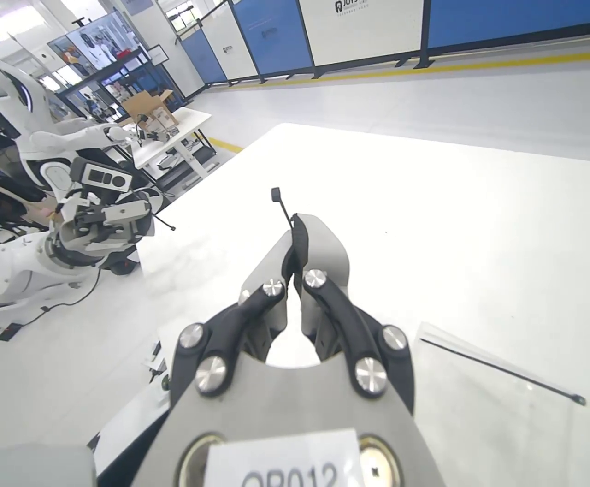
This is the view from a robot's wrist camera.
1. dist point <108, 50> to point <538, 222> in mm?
5097 mm
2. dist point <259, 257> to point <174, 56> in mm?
5225 mm
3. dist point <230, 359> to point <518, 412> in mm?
252 mm
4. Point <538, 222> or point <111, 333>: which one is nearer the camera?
Point <538, 222>
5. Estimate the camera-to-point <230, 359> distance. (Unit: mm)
61 mm
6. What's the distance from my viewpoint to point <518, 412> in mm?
168 mm
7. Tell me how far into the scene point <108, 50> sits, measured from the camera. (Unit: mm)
3108 mm
